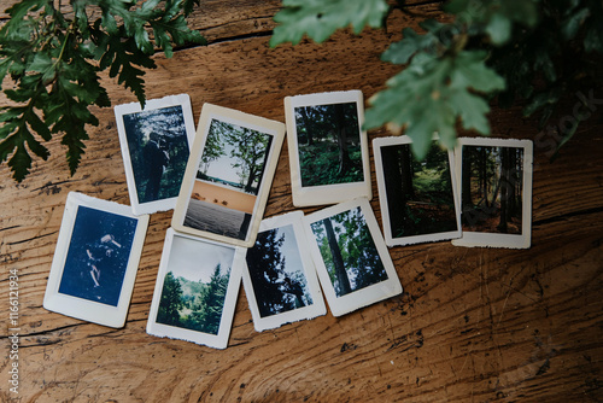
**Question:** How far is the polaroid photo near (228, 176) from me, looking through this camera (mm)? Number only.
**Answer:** 326

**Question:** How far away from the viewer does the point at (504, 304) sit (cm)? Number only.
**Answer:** 32.0

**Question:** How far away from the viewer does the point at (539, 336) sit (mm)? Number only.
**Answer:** 319

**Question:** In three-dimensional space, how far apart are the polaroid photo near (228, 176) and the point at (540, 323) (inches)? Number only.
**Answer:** 8.9

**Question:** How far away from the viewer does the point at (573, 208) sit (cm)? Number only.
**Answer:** 32.0

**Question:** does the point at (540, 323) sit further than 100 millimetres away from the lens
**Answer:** Yes.

